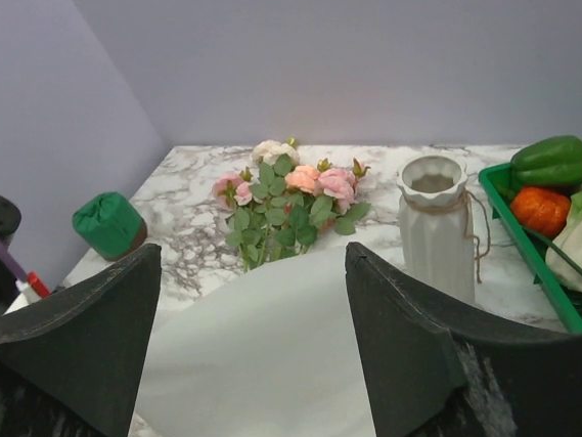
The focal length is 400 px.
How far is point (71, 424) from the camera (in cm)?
8.2
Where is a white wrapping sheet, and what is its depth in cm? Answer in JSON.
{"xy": [298, 373], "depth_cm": 52.0}
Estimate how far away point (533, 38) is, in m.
0.600
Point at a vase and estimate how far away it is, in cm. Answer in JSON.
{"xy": [434, 202], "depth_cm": 39.8}
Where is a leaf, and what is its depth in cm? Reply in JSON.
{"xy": [283, 163], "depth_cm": 83.0}
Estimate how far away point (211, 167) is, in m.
1.013
